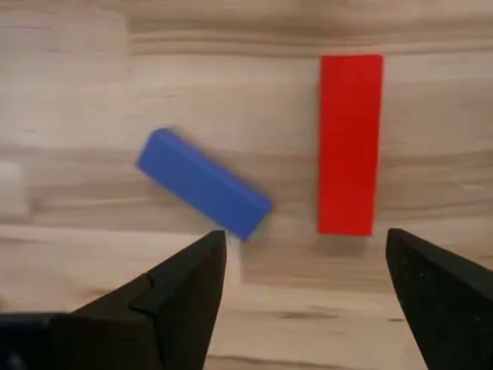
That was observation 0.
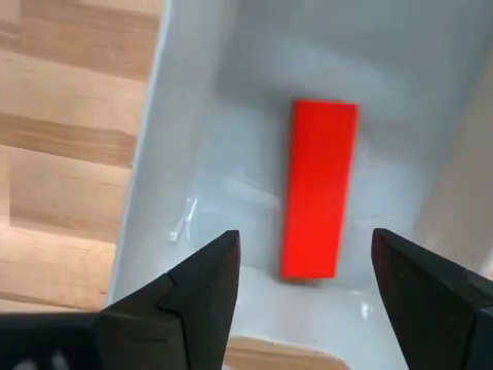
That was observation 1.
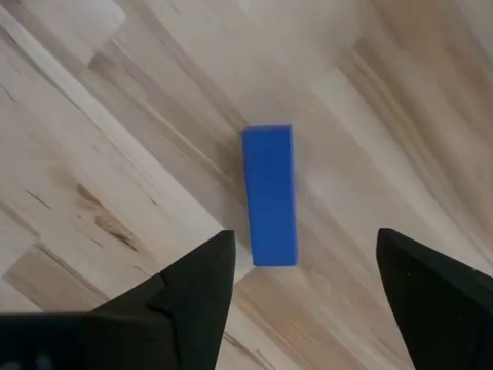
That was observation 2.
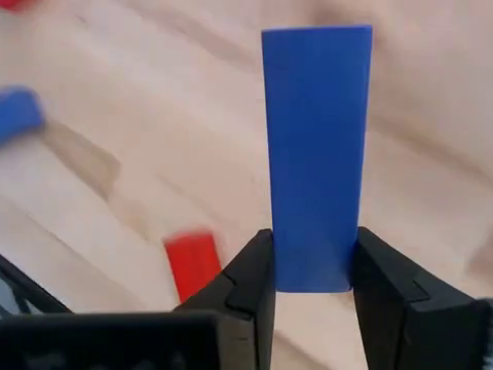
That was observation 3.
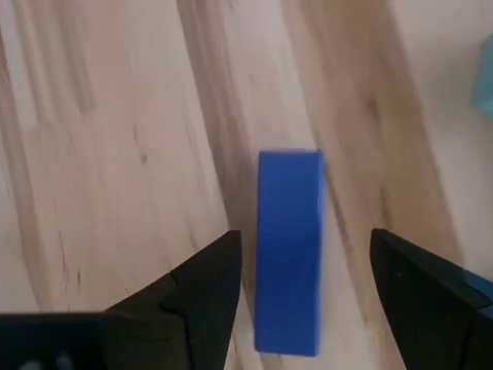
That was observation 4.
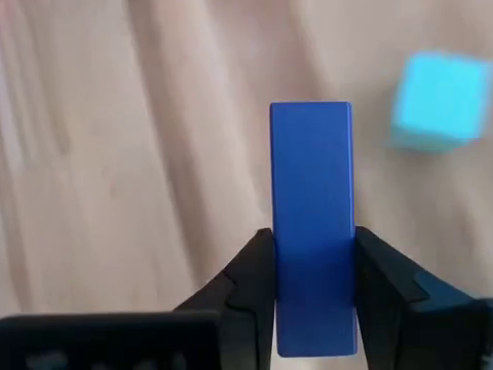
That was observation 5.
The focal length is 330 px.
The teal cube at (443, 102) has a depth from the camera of 11.6 cm.
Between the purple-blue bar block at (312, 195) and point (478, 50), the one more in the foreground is the purple-blue bar block at (312, 195).
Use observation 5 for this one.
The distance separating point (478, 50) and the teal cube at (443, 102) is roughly 5.0 cm.
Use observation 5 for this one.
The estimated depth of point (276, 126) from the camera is 9.3 cm.
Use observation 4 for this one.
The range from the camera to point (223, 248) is 9.1 cm.
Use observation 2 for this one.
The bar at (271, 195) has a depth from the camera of 17.8 cm.
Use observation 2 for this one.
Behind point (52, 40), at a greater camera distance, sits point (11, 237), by 3.5 cm.
